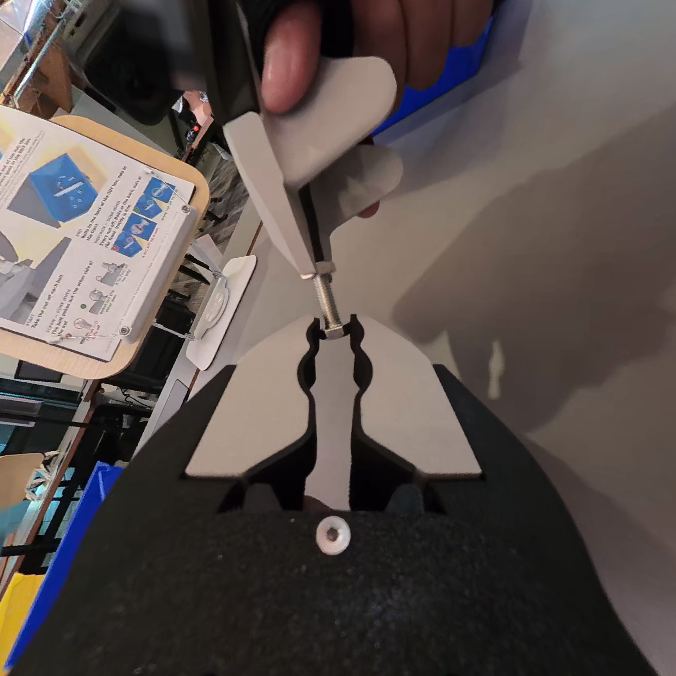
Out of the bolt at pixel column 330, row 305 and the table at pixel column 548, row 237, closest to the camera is the bolt.
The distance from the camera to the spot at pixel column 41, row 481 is 75.6 in.
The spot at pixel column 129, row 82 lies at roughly 5.8 in from the camera.
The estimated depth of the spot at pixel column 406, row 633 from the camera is 1.5 in.
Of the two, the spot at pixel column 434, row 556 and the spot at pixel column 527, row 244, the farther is the spot at pixel column 527, row 244.
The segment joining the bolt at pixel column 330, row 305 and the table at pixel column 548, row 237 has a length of 5.8 in.
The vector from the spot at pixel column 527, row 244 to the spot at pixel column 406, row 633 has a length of 8.1 in.
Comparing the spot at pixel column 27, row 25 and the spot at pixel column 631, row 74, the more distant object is the spot at pixel column 27, row 25.
